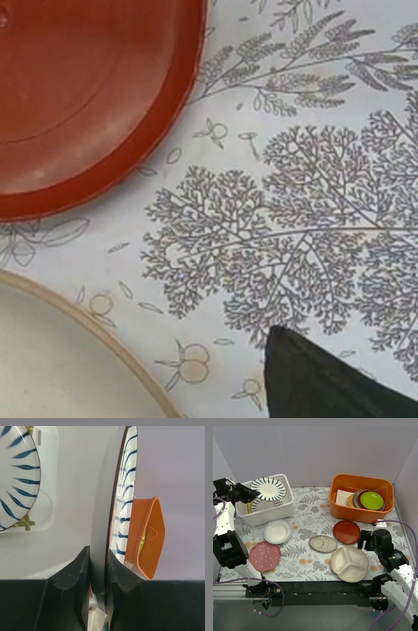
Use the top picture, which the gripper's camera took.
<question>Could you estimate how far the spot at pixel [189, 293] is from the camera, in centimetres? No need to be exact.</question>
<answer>Looks like 27 centimeters.</answer>
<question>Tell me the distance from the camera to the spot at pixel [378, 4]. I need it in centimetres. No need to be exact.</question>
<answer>I'd say 28 centimeters.</answer>
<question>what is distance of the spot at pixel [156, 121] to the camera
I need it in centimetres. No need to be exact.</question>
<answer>I'd estimate 27 centimeters.</answer>
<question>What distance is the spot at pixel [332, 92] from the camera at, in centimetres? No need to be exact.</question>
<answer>28 centimeters, roughly.</answer>
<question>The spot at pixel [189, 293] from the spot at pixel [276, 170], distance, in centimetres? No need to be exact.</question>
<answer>approx 6 centimeters</answer>
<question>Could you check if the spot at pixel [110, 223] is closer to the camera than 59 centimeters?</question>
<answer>Yep</answer>
